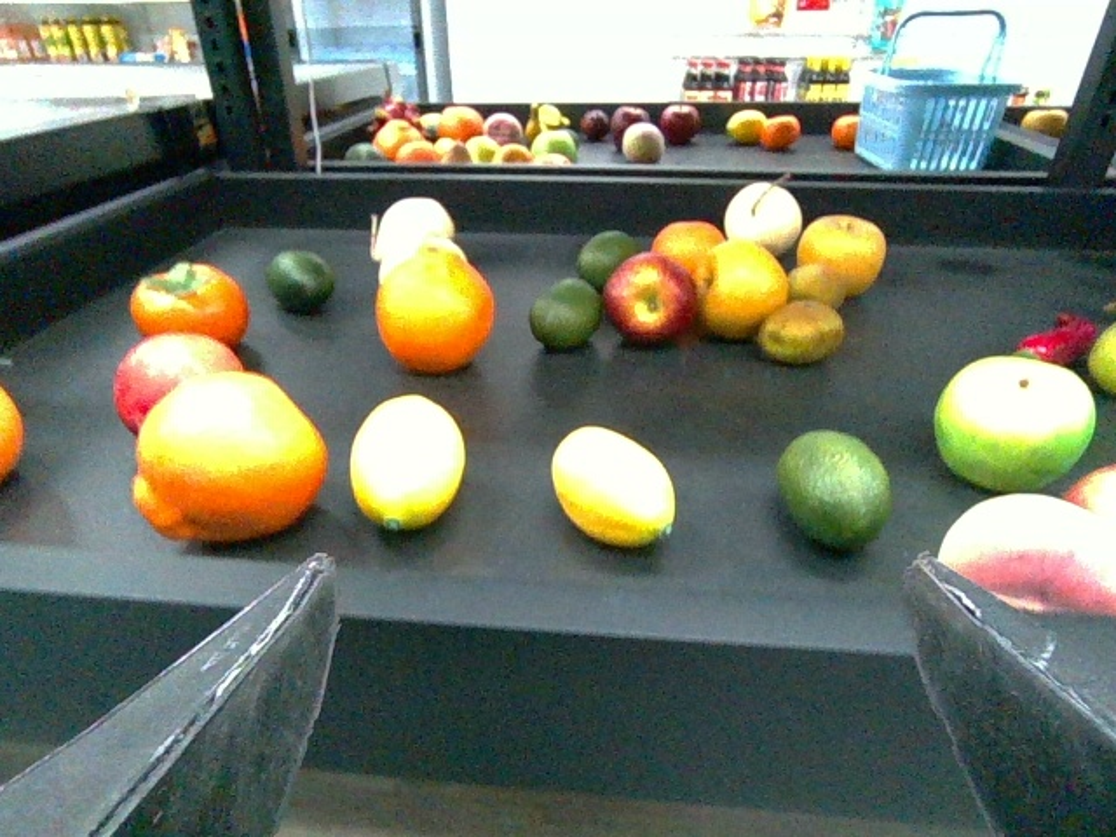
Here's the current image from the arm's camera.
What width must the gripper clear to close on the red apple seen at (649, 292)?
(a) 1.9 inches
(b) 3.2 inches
(b)
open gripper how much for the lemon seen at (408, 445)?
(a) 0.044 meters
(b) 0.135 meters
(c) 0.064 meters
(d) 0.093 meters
(c)
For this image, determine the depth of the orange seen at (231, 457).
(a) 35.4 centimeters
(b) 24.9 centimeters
(a)
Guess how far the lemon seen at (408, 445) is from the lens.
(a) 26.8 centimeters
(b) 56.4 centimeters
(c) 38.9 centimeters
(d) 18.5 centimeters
(c)
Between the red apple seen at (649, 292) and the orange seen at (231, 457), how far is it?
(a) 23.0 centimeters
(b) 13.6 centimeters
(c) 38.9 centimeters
(c)
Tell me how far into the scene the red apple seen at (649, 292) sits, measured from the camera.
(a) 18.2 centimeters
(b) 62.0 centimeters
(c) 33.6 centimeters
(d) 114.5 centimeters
(b)
